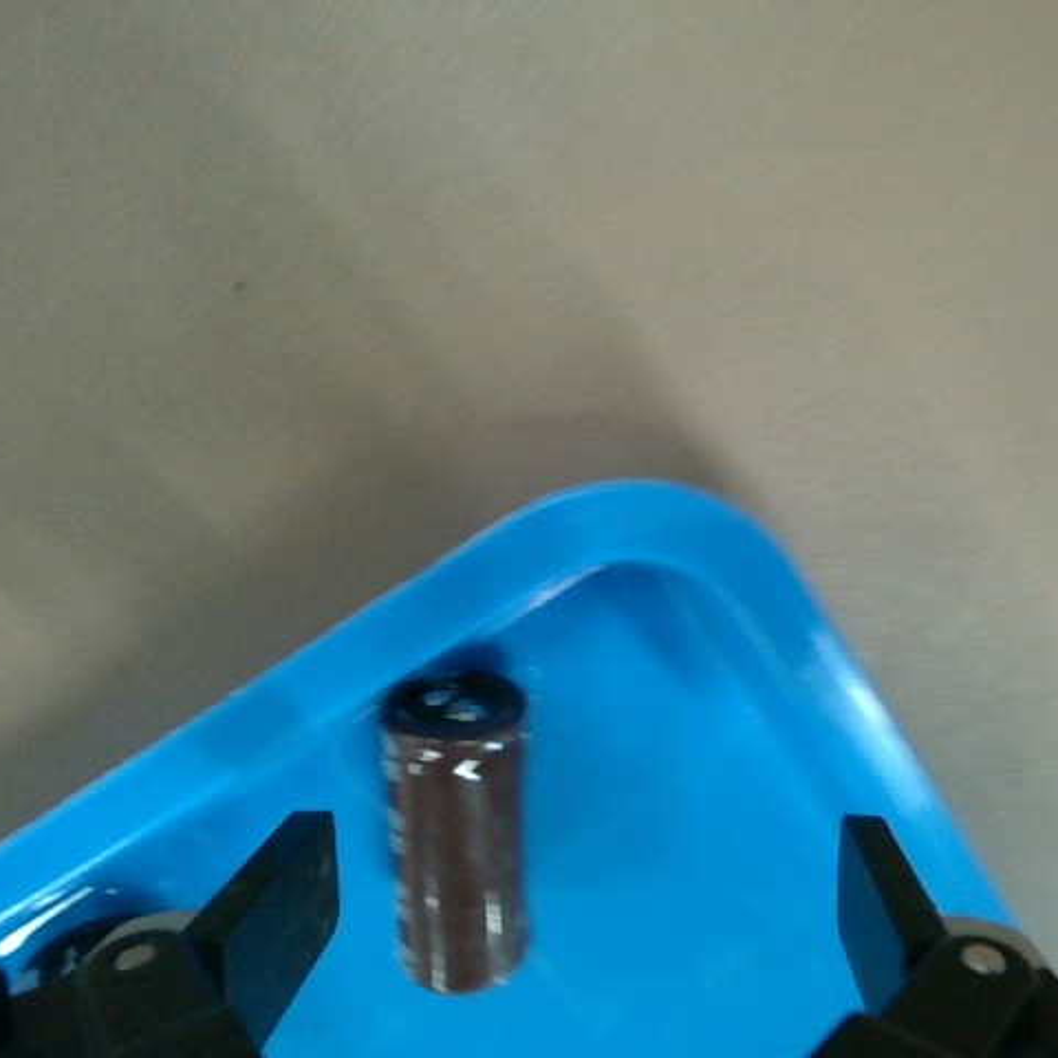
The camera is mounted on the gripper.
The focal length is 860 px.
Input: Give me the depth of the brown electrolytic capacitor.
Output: Approx. 16.6cm.
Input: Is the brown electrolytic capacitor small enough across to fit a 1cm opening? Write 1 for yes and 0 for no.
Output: 0
